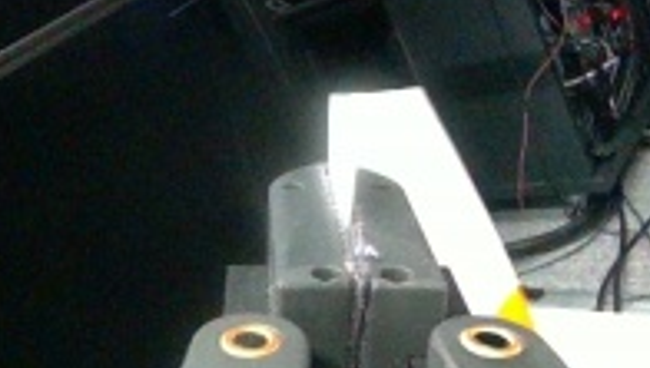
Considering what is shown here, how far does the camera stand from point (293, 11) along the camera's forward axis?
5.037ft

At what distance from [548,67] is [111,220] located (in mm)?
1047

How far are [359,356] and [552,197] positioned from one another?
187.9 cm

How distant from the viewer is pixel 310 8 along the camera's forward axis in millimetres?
1509

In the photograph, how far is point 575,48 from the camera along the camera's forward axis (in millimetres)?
1825

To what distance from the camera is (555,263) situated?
68.71 inches

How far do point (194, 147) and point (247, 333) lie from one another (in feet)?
4.79

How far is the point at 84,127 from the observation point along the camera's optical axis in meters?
1.33

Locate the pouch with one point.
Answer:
(409, 170)

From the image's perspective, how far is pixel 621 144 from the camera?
189.5cm

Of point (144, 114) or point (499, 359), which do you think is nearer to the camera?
point (499, 359)

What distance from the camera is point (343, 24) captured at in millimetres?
1677

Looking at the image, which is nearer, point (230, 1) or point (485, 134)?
point (230, 1)

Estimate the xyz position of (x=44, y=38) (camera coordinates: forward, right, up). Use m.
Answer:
(1.270, -0.510, 0.265)

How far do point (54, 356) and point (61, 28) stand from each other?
60.3 centimetres

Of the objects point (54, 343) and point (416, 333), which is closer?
point (416, 333)

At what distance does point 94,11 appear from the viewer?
1.34m

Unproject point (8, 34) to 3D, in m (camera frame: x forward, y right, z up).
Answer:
(1.248, -0.569, 0.268)
